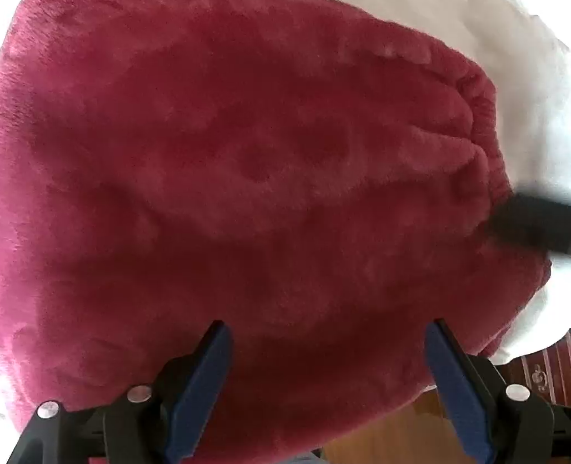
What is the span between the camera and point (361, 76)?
0.151 metres

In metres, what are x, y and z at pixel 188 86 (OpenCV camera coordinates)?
(-0.040, -0.057, 0.124)

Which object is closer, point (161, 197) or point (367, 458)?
point (161, 197)

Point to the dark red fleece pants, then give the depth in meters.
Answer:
[233,201], 0.133 meters

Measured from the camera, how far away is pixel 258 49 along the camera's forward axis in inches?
5.38

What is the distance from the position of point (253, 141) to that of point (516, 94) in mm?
356

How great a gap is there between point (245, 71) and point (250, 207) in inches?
2.29

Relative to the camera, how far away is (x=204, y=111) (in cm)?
12.7

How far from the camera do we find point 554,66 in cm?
30.5

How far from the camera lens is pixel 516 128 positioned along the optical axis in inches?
12.24

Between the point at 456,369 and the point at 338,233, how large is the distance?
0.080m

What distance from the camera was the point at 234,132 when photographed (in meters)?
0.132

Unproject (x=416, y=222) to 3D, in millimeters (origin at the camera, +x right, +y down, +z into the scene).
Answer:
(62, -5, 157)

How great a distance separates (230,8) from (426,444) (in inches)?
58.08

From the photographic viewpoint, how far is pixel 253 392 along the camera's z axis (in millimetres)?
125

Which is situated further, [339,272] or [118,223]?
[339,272]

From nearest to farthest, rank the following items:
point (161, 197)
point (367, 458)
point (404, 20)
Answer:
point (161, 197), point (404, 20), point (367, 458)

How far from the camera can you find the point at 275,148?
0.455 feet
